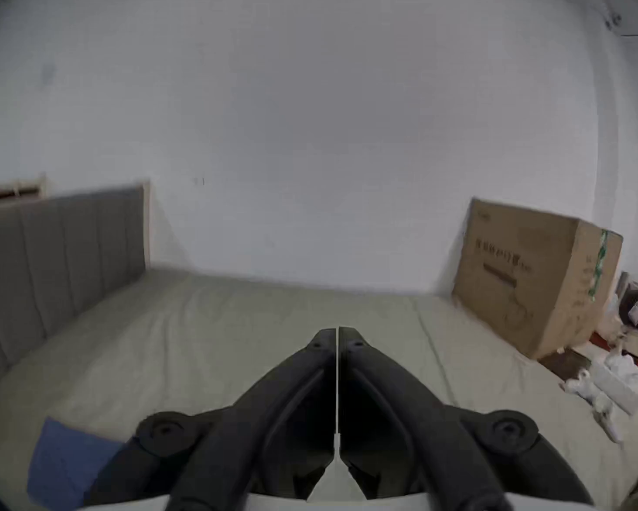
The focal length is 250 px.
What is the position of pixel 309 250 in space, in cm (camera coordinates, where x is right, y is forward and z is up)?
(-4.1, 106.1, 1.9)

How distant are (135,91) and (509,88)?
1.927m

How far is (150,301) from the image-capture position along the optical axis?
733mm

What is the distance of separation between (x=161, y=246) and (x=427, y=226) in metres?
1.236

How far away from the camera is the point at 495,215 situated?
889 millimetres

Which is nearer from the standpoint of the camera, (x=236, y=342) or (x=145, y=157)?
(x=236, y=342)

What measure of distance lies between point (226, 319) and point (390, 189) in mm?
816

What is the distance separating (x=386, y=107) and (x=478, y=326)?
3.253 ft

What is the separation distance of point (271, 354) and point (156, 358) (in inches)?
11.67

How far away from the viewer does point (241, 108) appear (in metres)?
0.866

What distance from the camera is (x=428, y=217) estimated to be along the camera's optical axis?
3.461 ft

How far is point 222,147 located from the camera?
91.2cm

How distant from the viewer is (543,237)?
2.048 ft

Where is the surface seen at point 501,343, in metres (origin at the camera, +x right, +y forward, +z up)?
(0.652, 0.712, -0.344)

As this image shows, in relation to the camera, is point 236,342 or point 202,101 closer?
point 236,342

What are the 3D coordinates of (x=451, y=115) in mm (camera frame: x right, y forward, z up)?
(615, 916, 640)

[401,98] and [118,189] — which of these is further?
[401,98]

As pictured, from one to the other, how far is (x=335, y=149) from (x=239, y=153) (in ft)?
1.294

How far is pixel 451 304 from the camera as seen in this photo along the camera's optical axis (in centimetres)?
103.7

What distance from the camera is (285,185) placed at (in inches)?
38.47

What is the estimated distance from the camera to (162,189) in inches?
37.07
